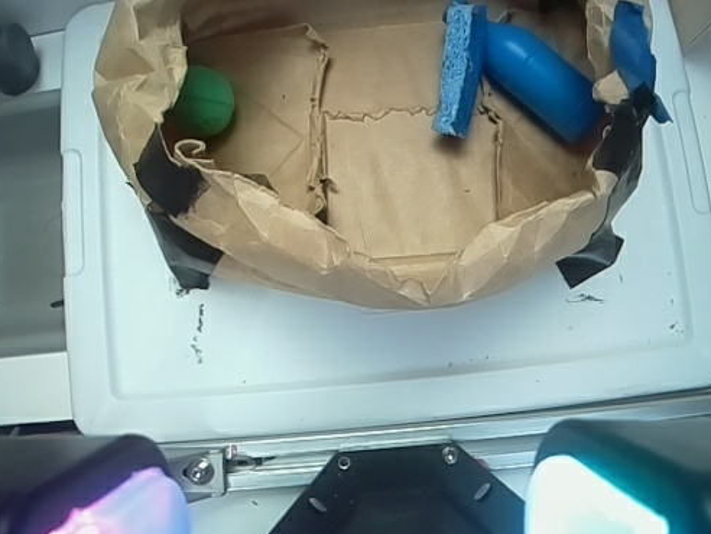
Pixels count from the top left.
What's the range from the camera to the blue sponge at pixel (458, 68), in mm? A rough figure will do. Estimated at 257mm.
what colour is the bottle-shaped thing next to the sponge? blue
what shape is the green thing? round, like a ball
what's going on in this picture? a crumpled brown paper container with a few items in it sits on a white plastic surface, with the gripper's two fingers at the bottom edge.
